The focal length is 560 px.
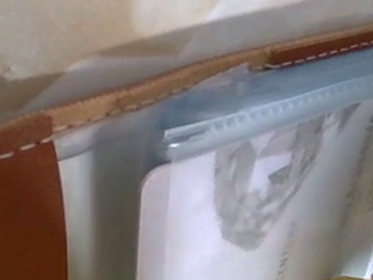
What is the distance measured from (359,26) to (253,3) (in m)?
0.031

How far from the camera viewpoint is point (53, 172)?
7.2cm

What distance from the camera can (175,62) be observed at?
0.085m

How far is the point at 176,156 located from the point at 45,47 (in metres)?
0.023

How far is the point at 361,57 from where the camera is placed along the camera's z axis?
0.108m

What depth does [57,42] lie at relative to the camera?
0.231 feet

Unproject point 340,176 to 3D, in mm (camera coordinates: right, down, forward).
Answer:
(29, 7, 110)

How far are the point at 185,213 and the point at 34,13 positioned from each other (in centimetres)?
3.6

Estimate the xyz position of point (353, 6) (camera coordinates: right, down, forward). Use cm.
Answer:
(3.1, -2.5, 11.0)

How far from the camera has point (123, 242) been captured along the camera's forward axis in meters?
0.086

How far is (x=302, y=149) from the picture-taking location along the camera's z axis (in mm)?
97

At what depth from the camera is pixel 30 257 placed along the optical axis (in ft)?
0.240

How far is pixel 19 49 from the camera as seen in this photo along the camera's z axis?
67mm

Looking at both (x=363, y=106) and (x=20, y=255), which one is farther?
(x=363, y=106)

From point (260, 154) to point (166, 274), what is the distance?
0.078 feet

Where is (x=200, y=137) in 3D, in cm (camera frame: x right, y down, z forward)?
(0.2, 0.0, 8.0)

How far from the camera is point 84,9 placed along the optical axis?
7.1cm

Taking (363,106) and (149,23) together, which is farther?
(363,106)

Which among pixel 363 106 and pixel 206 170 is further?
pixel 363 106
